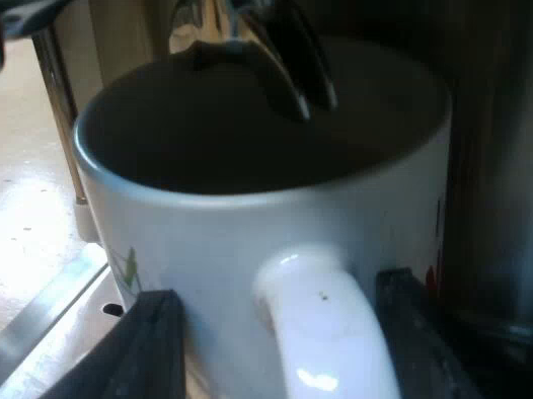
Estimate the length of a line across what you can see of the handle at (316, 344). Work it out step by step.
True size ~ 1.6 cm
Edge pixels: (280, 354), (379, 328)
Apparent size = sqrt((379 - 280)**2 + (354 - 328)**2) = 102 px
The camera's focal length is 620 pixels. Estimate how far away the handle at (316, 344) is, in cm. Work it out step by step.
Distance = focal length * true size / apparent size = 620 * 1.6 / 102 = 9.7 cm
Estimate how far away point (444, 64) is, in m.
0.147
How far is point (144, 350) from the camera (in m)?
0.102
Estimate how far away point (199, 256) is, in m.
0.115
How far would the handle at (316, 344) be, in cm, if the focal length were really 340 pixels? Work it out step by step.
Distance = focal length * true size / apparent size = 340 * 1.6 / 102 = 5.3 cm
